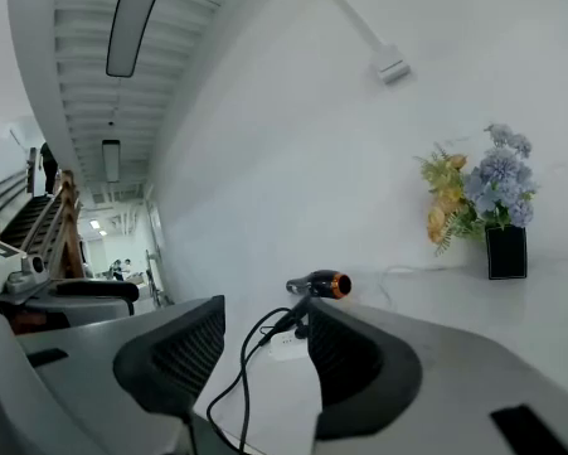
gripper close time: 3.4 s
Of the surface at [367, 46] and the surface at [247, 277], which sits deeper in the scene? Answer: the surface at [247, 277]
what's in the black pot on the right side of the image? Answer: blue and yellow flowers
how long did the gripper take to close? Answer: 3.4 s
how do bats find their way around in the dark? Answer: Most bats use echolocation, making calls and listening for the echoes.
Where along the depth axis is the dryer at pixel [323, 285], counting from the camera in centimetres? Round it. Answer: 50 centimetres
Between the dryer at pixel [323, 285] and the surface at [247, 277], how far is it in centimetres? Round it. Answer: 76 centimetres
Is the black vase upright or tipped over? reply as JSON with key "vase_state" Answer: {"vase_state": "upright"}
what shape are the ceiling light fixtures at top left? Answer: They're long, narrow rectangles.
